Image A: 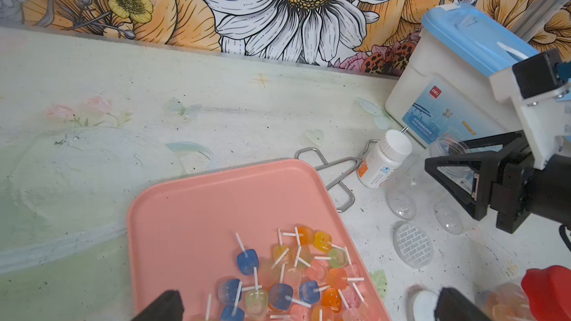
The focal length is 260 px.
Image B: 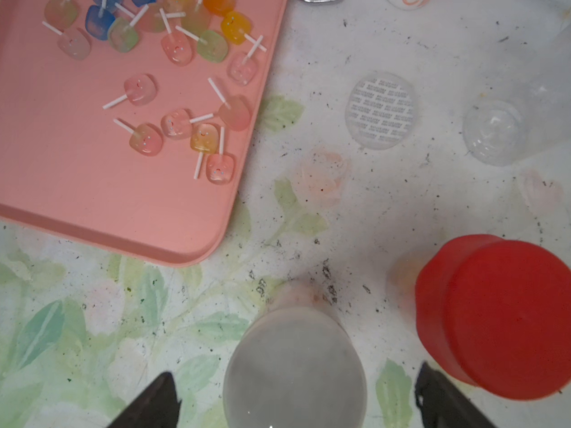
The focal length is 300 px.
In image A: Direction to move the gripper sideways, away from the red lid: left.
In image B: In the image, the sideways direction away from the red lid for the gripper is left.
